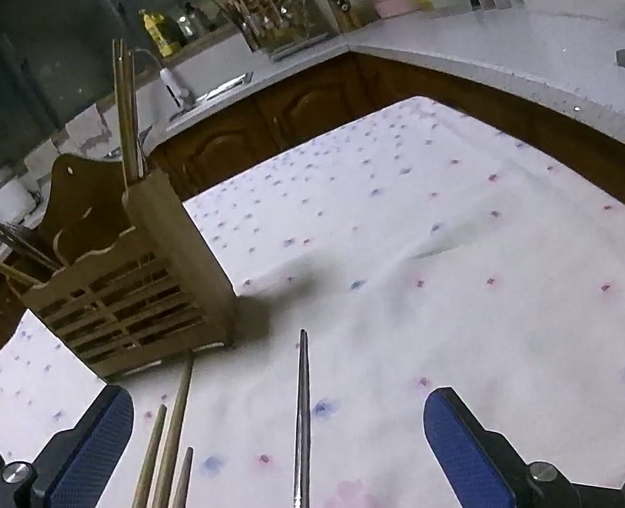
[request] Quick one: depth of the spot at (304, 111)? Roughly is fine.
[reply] about 127 cm
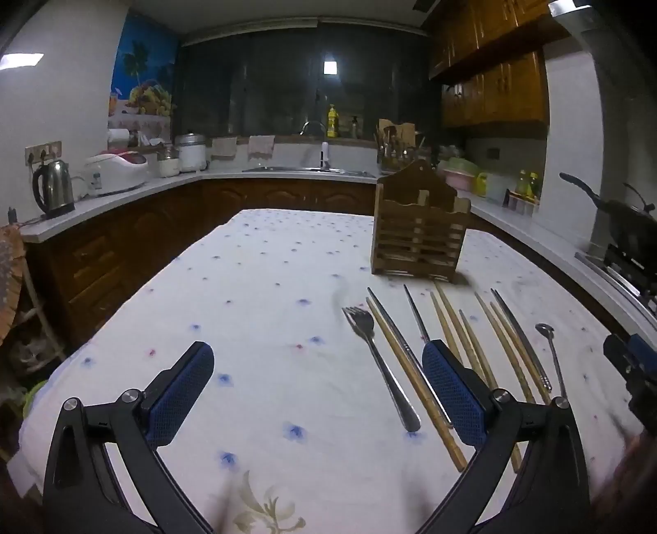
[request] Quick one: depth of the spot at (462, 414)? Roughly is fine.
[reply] about 7 cm
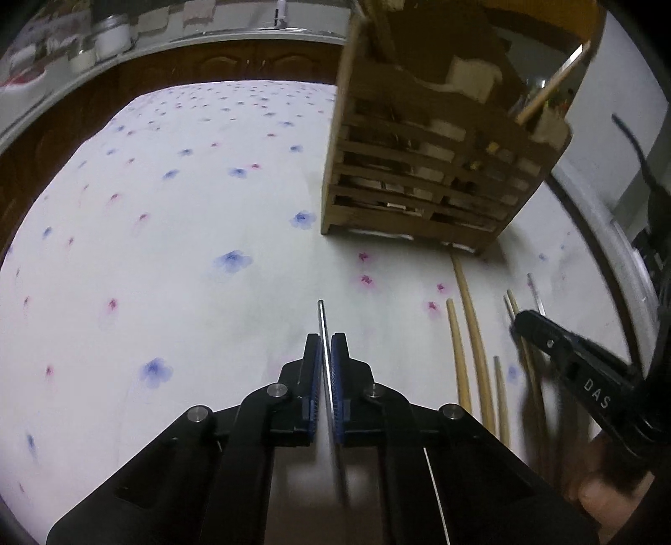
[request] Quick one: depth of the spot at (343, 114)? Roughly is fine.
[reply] about 10 cm
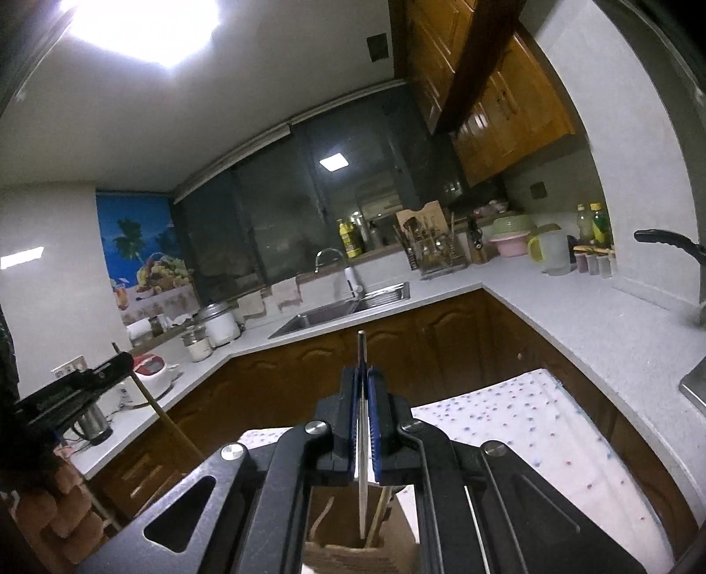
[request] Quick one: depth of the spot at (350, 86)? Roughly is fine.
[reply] about 153 cm
